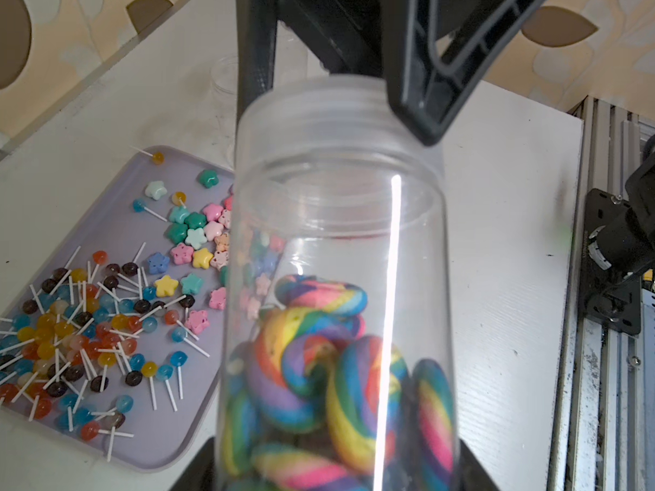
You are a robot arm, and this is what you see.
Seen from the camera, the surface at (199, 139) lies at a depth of 50.3 cm.
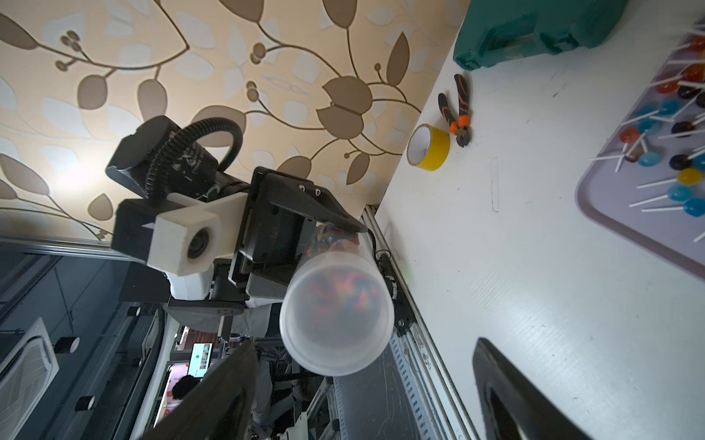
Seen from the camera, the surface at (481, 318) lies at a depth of 39.6 cm.
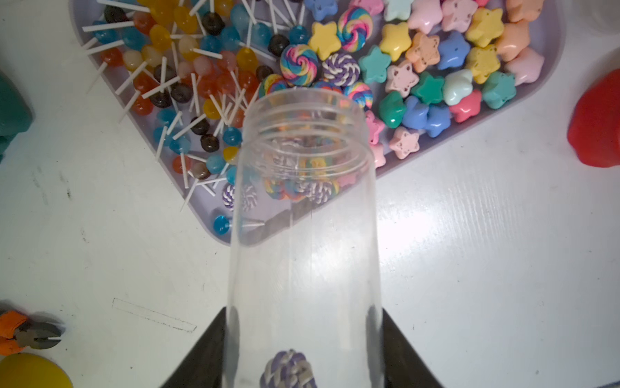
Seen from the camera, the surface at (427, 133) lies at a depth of 19.2 cm.
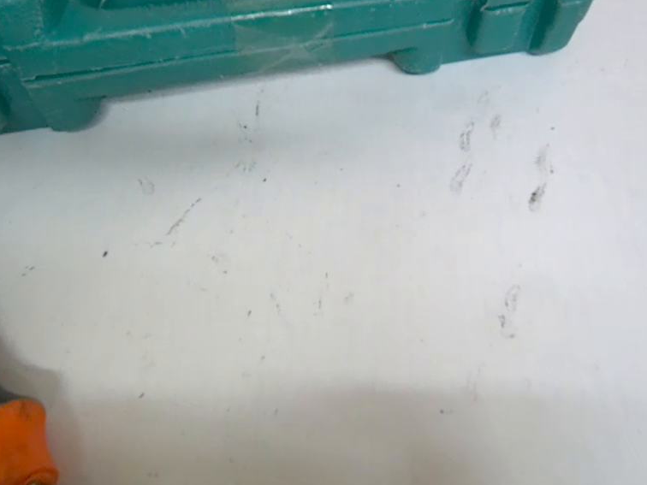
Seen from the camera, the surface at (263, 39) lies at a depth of 17.0 cm.
